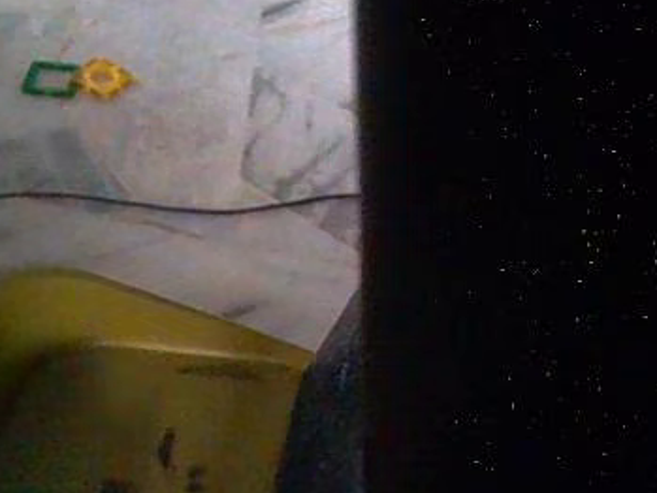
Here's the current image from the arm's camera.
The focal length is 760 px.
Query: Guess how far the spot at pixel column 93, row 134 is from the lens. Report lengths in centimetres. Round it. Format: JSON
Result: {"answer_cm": 109}
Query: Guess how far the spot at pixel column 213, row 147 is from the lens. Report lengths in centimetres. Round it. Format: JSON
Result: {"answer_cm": 111}
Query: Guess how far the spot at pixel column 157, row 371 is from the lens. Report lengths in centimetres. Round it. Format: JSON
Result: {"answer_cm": 60}
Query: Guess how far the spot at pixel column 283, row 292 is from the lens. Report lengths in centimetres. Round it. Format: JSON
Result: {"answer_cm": 97}
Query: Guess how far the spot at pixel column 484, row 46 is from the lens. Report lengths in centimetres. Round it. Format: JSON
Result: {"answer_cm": 5}
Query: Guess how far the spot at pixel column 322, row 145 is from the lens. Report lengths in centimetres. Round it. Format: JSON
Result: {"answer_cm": 113}
